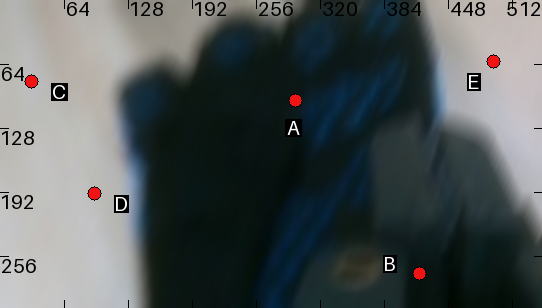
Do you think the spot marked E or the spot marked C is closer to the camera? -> The spot marked E.
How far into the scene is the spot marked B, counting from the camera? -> 7.7 centimeters.
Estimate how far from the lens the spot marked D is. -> 17.4 centimeters.
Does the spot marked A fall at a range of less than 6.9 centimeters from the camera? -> No.
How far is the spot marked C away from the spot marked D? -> 5.3 centimeters.
